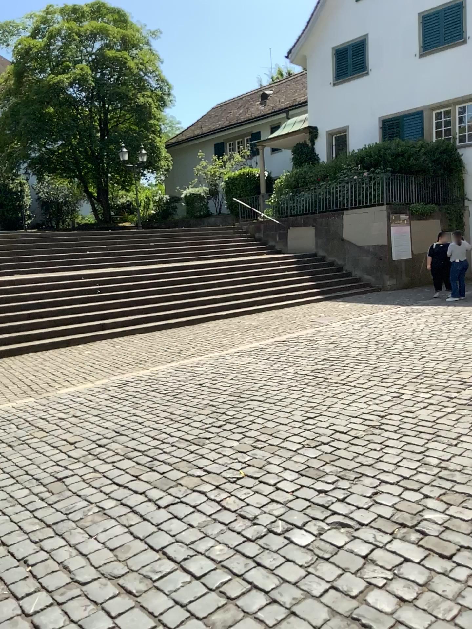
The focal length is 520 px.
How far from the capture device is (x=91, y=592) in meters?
2.39

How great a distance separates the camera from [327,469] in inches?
139

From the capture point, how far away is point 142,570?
2.52m

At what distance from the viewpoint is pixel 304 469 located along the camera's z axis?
3547 mm

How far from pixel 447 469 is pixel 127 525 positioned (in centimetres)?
202

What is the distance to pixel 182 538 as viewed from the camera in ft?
9.11

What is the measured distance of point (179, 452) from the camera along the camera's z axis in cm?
407

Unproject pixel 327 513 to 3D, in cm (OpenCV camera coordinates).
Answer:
(50, 113, 292)

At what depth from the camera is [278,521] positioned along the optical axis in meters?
2.87

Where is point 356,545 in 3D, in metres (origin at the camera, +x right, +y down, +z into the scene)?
(0.59, 1.15, 2.58)

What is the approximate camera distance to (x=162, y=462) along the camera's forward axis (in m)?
3.90

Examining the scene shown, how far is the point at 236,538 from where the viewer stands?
2.73 meters

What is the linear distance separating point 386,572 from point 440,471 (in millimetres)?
1161

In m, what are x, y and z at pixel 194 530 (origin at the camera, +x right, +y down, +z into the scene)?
(-0.23, 1.19, 2.84)
